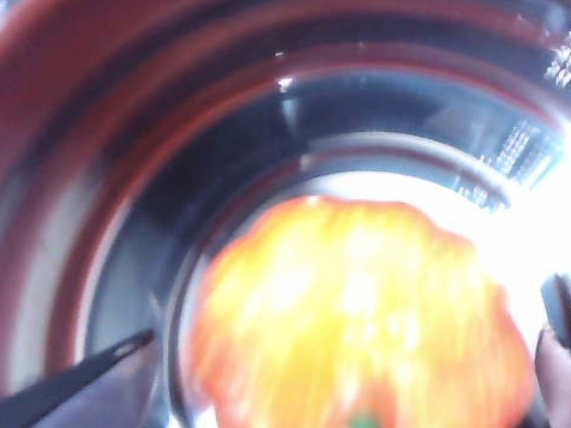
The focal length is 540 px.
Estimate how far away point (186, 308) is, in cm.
19.0
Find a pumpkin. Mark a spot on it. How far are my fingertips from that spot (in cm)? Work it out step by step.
Where the fingertips would meet: pixel (348, 343), depth ≈ 13.4 cm
Pumpkin: pixel (348, 309), depth ≈ 10.8 cm
Forward = object depth − fingertip depth = 10.8 − 13.4 = -2.6 cm
Right of the fingertips ≈ 0.0 cm
Down from the fingertips ≈ -1.2 cm
Distance = √(forward² + right² + down²) = √((-2.6)² + 0.0² + (-1.2)²) = 2.9 cm
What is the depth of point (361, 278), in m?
0.111
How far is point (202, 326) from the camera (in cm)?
11.5
